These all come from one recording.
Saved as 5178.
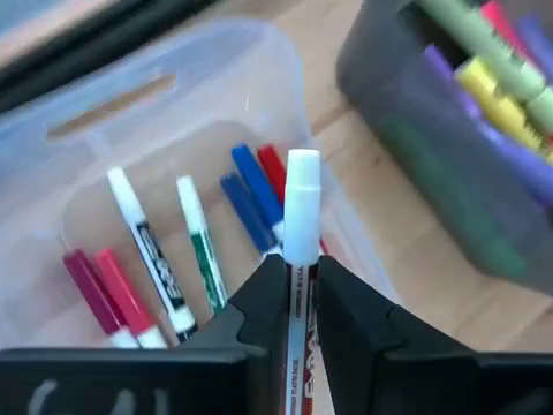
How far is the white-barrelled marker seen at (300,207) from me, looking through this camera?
~9.6 centimetres
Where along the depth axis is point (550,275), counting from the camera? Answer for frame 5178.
~19.1 centimetres
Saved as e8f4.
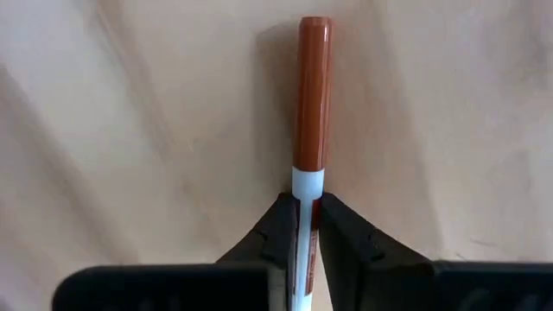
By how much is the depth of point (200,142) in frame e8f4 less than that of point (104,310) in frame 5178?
8.2 centimetres
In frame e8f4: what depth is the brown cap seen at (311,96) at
~8.3 centimetres
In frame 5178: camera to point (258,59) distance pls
~21.5 centimetres
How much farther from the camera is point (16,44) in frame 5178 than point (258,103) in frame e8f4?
9.5 centimetres
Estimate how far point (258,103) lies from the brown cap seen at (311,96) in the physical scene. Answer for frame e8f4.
~2.0 centimetres
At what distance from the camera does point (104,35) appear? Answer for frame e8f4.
~8.7 centimetres
